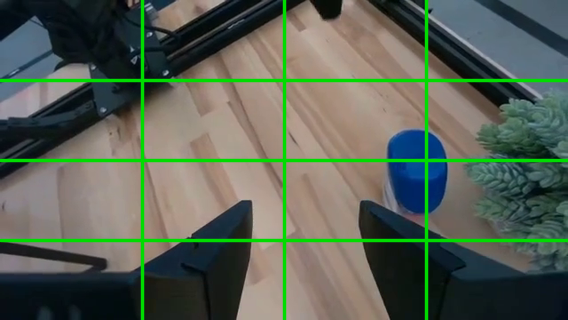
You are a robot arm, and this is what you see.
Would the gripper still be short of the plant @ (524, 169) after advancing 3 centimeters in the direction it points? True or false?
true
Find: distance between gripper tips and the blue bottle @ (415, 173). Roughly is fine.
13 centimeters
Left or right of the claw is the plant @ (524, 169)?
right
